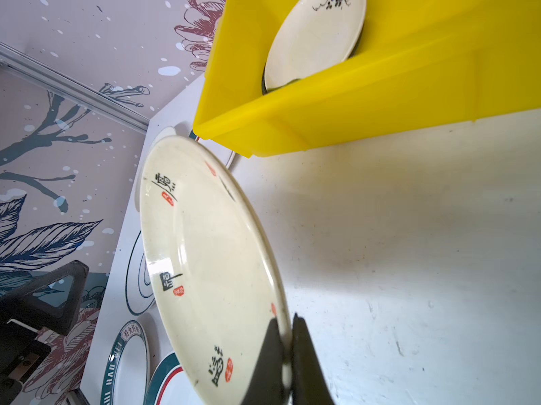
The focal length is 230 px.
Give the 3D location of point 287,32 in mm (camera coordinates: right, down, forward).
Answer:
(25, -221, 312)

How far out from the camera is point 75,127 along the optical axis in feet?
2.283

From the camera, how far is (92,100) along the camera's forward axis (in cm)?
71.2

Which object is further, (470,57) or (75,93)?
(75,93)

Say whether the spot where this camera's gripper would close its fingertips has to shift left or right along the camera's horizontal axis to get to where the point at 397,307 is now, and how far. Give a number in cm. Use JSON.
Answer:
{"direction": "right", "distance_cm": 9.2}

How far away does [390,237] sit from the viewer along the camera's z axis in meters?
0.185

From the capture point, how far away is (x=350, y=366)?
184 mm

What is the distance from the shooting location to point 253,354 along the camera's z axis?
0.423 feet

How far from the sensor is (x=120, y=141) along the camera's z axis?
77.1cm

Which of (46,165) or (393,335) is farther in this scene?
(46,165)

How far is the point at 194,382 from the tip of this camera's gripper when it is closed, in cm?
10.4

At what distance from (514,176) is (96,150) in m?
0.906

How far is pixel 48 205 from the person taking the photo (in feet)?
2.108

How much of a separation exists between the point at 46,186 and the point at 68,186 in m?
0.043

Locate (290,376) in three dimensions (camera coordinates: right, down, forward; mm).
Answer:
(7, 52, 74)

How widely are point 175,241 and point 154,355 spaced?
1.046 feet

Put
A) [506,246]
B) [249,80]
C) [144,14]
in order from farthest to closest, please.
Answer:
[144,14] → [249,80] → [506,246]

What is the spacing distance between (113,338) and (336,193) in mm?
578

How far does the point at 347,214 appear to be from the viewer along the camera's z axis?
217 mm

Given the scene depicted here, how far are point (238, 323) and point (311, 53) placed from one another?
0.959 feet

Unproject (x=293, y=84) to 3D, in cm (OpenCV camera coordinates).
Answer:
(1.8, -8.2, 16.7)

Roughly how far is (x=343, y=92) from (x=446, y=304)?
6.07 inches

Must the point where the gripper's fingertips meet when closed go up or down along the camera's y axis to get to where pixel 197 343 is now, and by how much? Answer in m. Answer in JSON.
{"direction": "down", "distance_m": 0.045}

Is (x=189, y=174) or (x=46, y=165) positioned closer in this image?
(x=189, y=174)

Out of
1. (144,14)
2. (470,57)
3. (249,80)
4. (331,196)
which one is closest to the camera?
(470,57)

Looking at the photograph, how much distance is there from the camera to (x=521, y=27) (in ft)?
0.287

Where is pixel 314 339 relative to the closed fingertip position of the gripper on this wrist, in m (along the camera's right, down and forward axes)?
(0.036, 0.069, 0.115)
